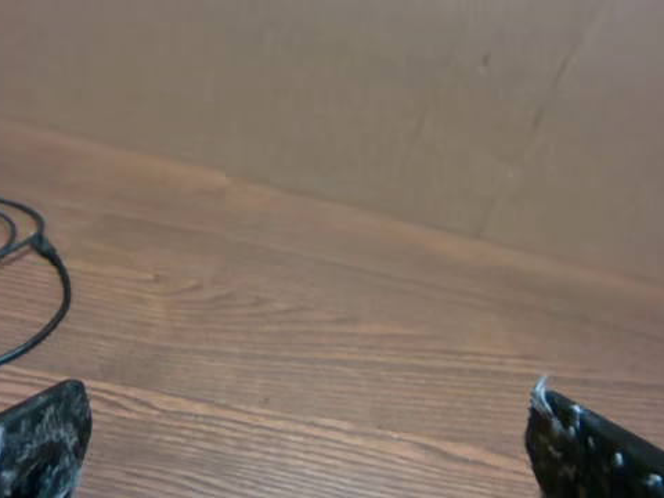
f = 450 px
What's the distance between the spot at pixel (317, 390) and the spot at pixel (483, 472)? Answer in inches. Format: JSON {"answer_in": 5}
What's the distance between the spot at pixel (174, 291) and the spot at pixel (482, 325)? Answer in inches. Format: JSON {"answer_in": 12}
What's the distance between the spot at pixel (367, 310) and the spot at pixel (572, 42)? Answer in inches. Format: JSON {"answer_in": 16}
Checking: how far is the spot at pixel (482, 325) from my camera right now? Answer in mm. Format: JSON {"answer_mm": 467}
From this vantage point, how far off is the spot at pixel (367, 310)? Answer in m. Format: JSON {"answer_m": 0.43}
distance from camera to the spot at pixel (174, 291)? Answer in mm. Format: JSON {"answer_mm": 372}
